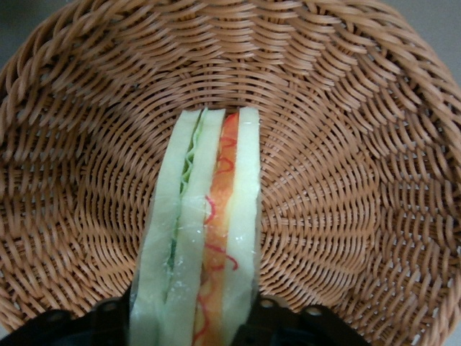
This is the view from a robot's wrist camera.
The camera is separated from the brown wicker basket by 189 millimetres.
